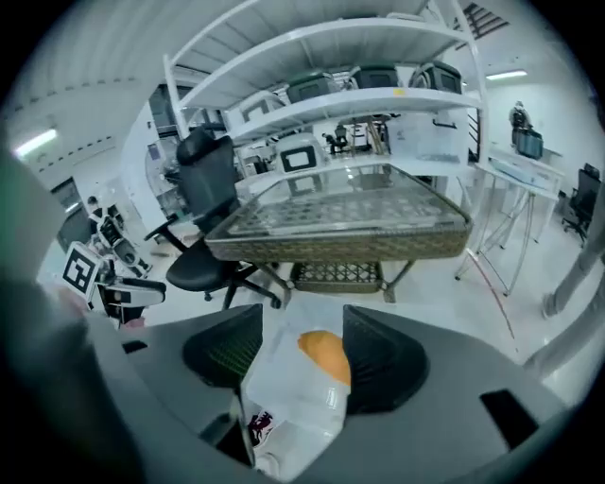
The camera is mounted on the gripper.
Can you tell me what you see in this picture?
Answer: I see a bright room with a glass-topped woven table, black chairs and tall white shelves, and something pale with an orange patch between my gripper's black fingers.
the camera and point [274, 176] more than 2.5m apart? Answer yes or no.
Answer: no
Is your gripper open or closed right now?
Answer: Open, fingers apart
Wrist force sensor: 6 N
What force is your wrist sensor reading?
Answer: My wrist force sensor reads 6 N.
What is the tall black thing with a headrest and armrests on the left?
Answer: An office chair
